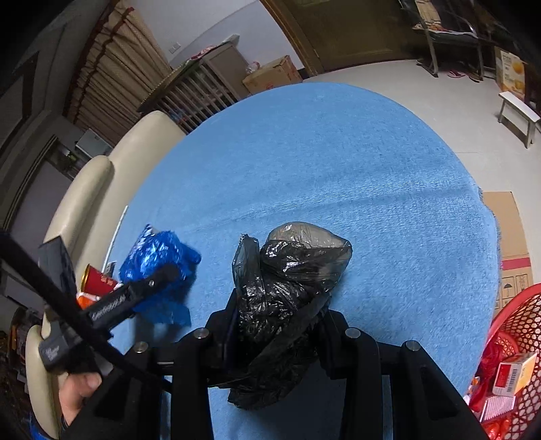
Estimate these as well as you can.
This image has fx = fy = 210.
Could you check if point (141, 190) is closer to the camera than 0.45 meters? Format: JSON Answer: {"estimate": false}
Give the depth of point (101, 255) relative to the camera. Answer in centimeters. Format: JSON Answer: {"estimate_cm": 54.2}
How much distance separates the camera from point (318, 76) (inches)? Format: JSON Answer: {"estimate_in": 68.8}
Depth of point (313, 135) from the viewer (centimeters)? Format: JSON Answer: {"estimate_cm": 24.7}
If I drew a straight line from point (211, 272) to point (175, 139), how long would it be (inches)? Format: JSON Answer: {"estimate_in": 32.9}
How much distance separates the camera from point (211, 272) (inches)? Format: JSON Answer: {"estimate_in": 8.8}
